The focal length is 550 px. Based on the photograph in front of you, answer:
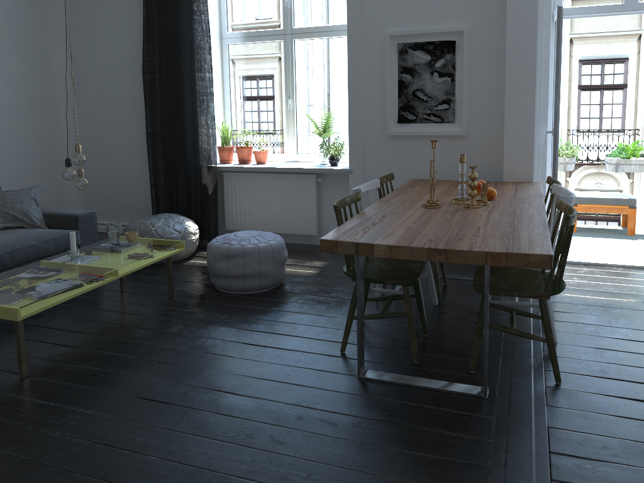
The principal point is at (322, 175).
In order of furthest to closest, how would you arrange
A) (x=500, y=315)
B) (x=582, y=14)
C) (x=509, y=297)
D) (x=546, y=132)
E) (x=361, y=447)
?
(x=582, y=14)
(x=546, y=132)
(x=509, y=297)
(x=500, y=315)
(x=361, y=447)

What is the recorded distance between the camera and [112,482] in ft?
6.58

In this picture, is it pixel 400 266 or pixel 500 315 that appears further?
pixel 500 315

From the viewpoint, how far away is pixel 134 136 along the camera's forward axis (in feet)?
19.2

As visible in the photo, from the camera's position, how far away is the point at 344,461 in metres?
2.10

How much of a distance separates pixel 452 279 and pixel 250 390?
2.11 metres

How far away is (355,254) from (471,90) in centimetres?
256

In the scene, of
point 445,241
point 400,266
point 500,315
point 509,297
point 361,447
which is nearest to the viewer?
point 361,447

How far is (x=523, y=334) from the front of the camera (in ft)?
8.83

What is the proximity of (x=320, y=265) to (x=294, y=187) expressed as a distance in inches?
36.7

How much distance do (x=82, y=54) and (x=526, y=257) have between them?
527 centimetres

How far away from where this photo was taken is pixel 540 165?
4.47 metres

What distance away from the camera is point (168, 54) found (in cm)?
542

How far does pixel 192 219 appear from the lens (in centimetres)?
552

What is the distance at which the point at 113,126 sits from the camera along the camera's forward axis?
19.4ft

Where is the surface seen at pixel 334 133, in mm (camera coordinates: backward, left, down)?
(-5428, -126, -410)

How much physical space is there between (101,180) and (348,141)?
2758 millimetres

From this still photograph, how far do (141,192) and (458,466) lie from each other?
4.65 m

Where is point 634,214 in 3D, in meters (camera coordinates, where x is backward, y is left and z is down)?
(-5.48, -3.09, 0.38)

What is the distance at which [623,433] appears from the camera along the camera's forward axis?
224cm

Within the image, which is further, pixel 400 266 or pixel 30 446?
pixel 400 266

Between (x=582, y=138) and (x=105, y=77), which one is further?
(x=582, y=138)

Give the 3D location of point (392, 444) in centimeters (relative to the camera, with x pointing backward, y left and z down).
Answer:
(-220, -28, 107)
